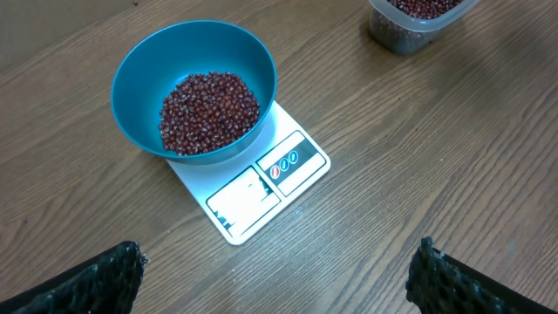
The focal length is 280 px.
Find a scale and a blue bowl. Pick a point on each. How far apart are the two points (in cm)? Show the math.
Scale: at (245, 187), depth ≈ 32.7 cm
Blue bowl: at (194, 47), depth ≈ 33.9 cm
Offset in the image plane ≈ 17.8 cm
Depth offset = 33.9 - 32.7 = 1.2 cm
Straight-line distance = √(offset in the image plane² + depth offset²) = √(17.8² + 1.2²) = 17.8 cm
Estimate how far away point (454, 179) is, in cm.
34.7
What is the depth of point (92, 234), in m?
0.328
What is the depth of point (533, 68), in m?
0.410
